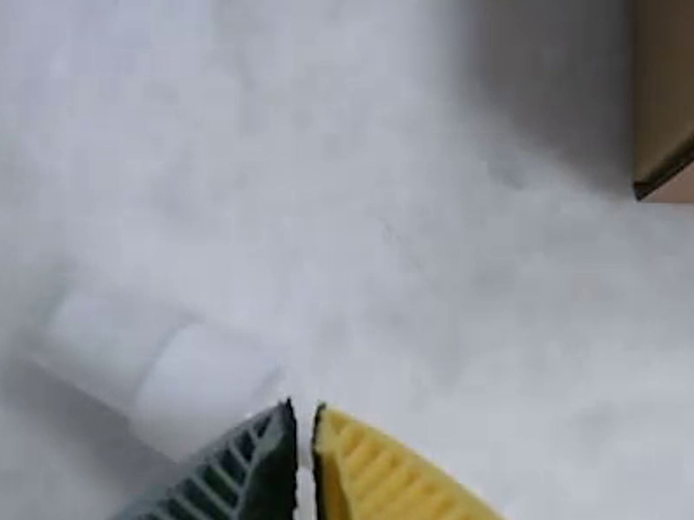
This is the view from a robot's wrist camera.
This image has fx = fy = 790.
From the lens, the surface at (693, 177) is about 141mm away.
The surface at (545, 519) is at a depth of 148mm.
The surface at (148, 338) and the surface at (693, 177) are 107mm apart.
From where the picture was taken, the surface at (184, 422) is about 149mm away.
The surface at (148, 338) has a depth from the camera of 156mm.
Measured from the camera, the surface at (58, 100) sits behind the surface at (679, 146) by 33mm.
The surface at (360, 140) lies at roughly 164mm from the camera.
